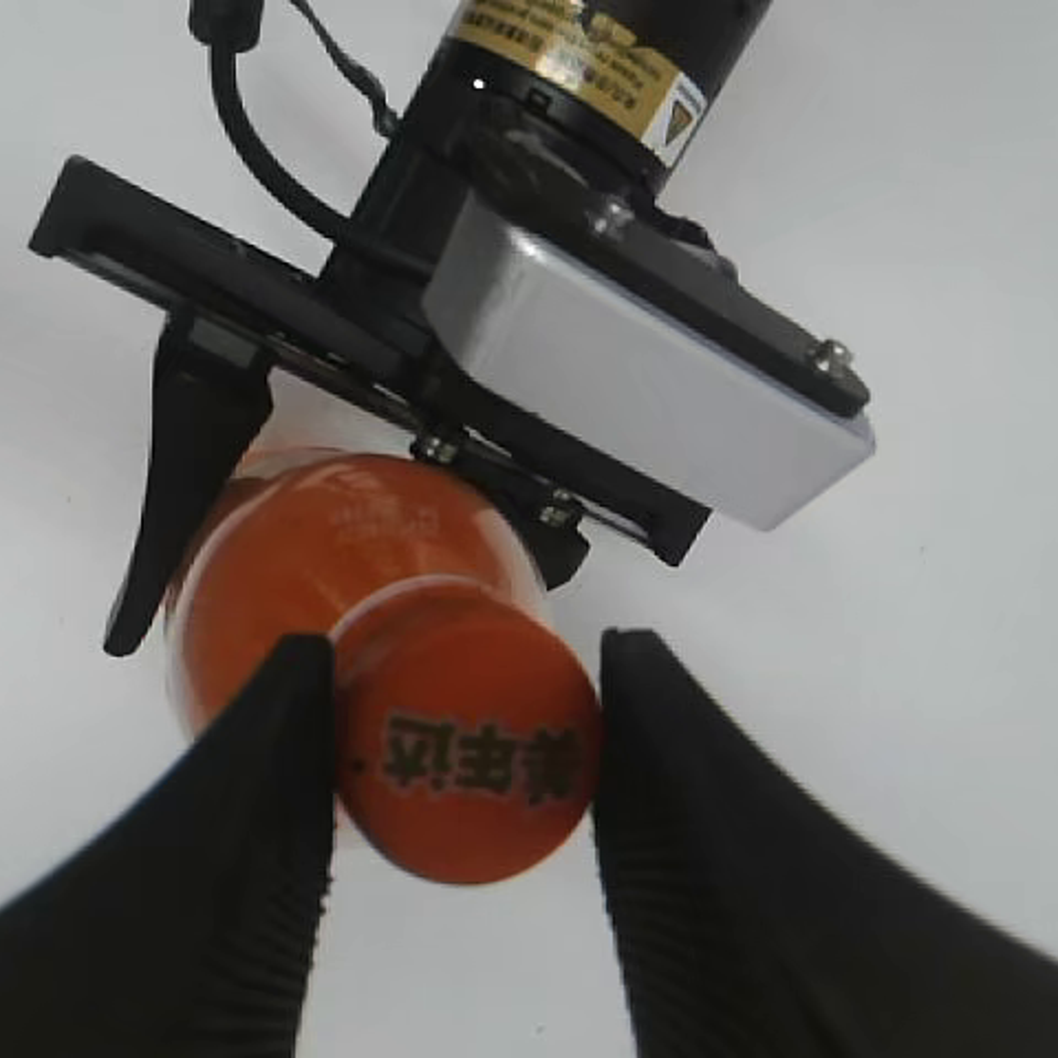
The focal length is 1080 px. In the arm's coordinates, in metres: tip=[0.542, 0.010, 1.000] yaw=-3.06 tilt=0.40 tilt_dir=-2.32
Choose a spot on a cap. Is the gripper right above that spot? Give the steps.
Cap: pixel (472, 752)
Going straight down, the gripper lands at: (470, 716)
Offset right in the picture ≈ -0.004 m
Offset up in the picture ≈ 0.000 m
Picture right, in the arm's axes = (cos(yaw), sin(yaw)) = (cos(-3.06), sin(-3.06)) = (-0.997, -0.082)
Picture up, in the arm's axes = (-sin(yaw), cos(yaw)) = (0.082, -0.997)
Move = offset right · picture right + offset up · picture up = -0.004 · (-0.997, -0.082) + 0.000 · (0.082, -0.997) = (0.004, 0.000) m
New position = tip + move = (0.542, 0.010) + (0.004, 0.000) = (0.546, 0.010) m
Distance to move = √(0.004² + 0.000²) = 0.004 m
Lined up (within 0.02 m)? 0.004 < 0.02, so yes
